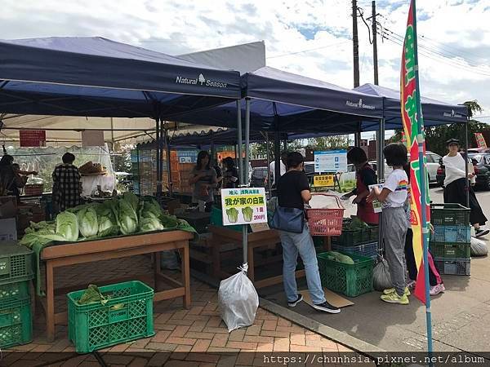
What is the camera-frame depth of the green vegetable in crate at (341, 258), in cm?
478.5
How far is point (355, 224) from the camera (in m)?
5.24
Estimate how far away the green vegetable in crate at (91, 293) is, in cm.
338.1
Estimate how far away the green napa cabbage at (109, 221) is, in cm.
391.5
